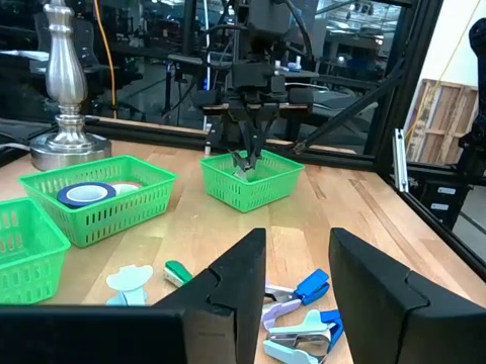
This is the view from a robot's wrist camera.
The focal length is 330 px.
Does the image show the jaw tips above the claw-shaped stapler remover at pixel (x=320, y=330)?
Yes.
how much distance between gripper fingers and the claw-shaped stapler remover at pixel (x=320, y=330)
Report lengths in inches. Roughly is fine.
The gap is 8 inches.
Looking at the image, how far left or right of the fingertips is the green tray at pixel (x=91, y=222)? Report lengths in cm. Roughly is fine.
Roughly 21 centimeters left for the green tray at pixel (x=91, y=222).
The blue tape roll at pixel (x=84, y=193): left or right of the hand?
Easy: left.
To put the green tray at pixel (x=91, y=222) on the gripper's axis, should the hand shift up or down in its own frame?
In gripper coordinates, the vertical direction toward the green tray at pixel (x=91, y=222) is down.
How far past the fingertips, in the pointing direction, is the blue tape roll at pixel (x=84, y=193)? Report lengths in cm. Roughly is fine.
About 28 centimeters, forward only.
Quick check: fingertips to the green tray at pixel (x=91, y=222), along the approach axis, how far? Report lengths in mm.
Around 235 millimeters to go.
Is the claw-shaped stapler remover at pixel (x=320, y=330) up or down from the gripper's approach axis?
In the gripper frame, pointing straight at the claw-shaped stapler remover at pixel (x=320, y=330) requires the gripper to move down.
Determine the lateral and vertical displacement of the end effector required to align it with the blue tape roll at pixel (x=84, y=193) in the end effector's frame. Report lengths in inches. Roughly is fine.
Aligning the claw with the blue tape roll at pixel (x=84, y=193) in the gripper's frame takes 9 inches left and 4 inches down.
